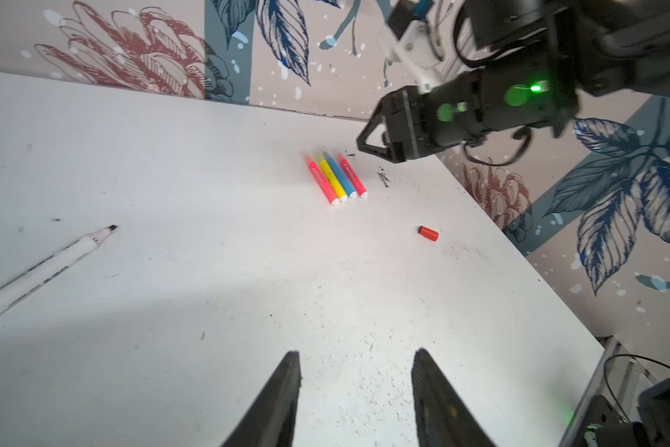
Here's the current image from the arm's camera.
Which way the white pen near (54, 264) moves to reach the red cap near (428, 233), left or right in the image: right.
Relative to the white pen near (54, 264), the red cap near (428, 233) in camera depth is farther.
